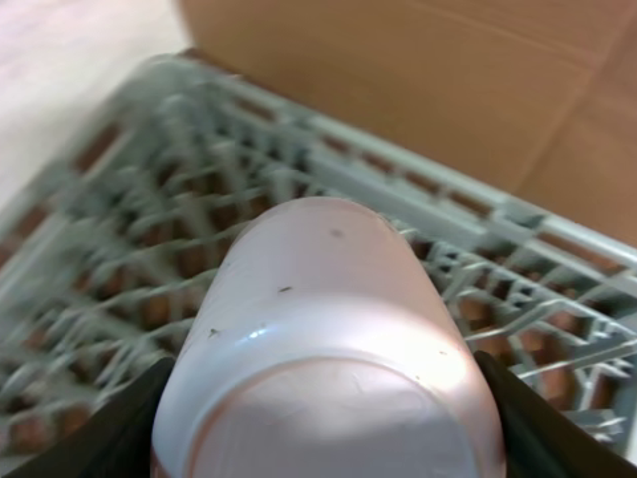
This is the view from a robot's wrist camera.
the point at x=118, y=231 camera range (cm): 40.2
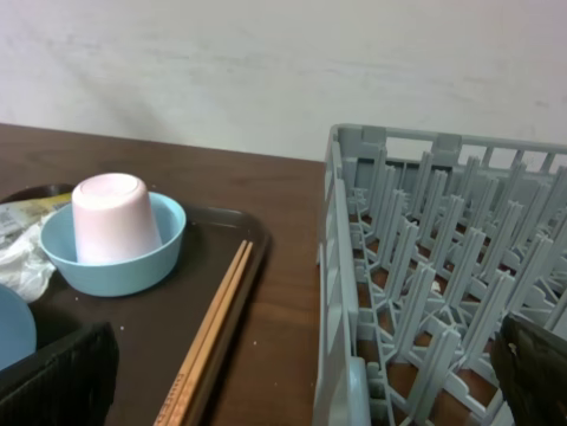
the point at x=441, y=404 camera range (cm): 25.7
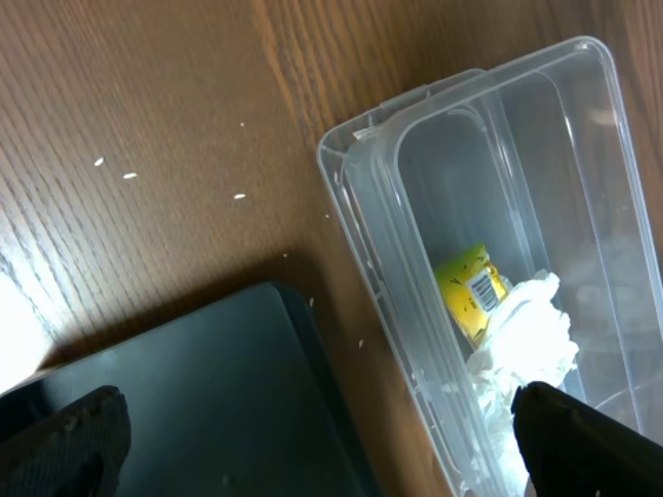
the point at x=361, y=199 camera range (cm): 30.0
